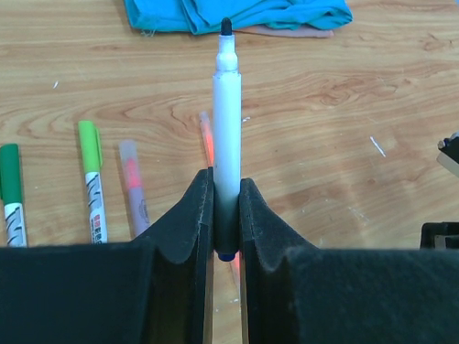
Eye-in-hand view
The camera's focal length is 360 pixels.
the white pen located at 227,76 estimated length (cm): 8.0
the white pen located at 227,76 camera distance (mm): 107
